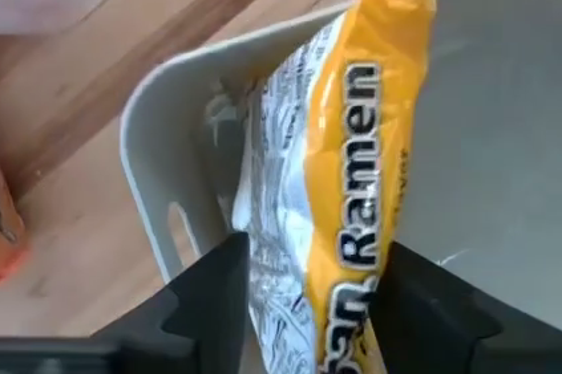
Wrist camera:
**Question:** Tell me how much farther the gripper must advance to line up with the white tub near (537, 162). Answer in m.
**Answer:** Looks like 0.092 m.

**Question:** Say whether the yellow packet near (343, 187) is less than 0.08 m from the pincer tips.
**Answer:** yes

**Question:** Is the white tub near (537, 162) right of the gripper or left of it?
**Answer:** My answer: right.

